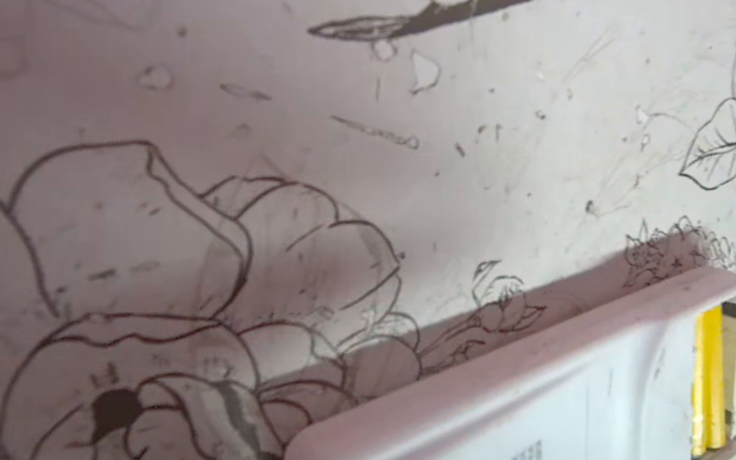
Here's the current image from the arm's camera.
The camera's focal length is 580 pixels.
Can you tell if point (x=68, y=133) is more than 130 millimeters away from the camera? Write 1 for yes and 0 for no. 0
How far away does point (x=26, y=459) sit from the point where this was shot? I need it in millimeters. around 100 millimeters
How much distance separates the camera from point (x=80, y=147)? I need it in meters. around 0.095 meters
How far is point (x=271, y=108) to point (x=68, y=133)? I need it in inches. around 1.1 inches
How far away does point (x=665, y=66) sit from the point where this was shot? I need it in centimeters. around 15.0 centimeters
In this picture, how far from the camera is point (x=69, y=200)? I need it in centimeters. around 9.6 centimeters
